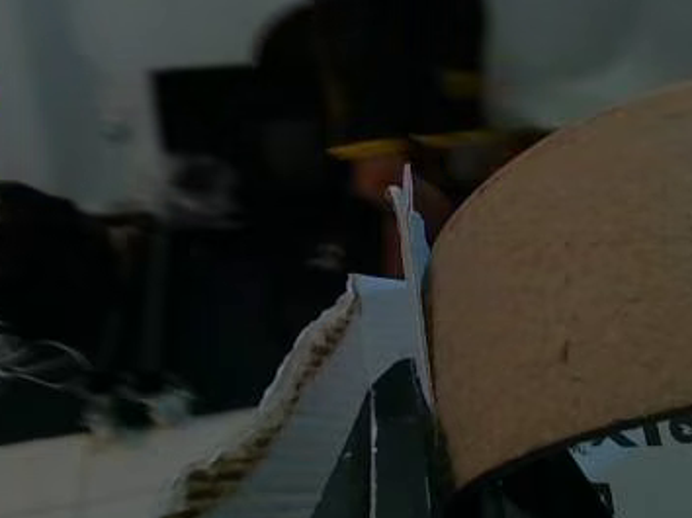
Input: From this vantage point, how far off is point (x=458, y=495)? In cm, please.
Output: around 7.4 cm
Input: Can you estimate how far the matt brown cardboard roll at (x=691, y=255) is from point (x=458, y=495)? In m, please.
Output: around 0.030 m
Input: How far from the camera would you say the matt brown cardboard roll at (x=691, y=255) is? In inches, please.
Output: around 2.5 in
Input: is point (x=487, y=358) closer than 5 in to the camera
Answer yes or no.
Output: yes
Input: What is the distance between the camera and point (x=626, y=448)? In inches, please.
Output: around 4.9 in
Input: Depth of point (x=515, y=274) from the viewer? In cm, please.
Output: around 7.5 cm
